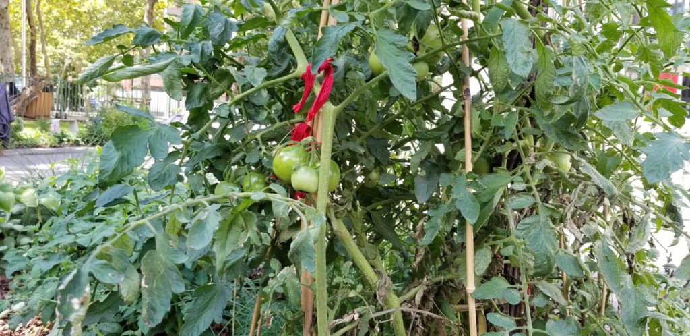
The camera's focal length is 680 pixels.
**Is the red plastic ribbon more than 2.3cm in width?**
Yes.

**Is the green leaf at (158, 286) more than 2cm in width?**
Yes.

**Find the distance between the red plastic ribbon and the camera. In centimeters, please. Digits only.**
101

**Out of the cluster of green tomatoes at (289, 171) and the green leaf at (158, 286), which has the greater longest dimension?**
cluster of green tomatoes

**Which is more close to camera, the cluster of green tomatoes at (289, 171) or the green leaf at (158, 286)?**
green leaf

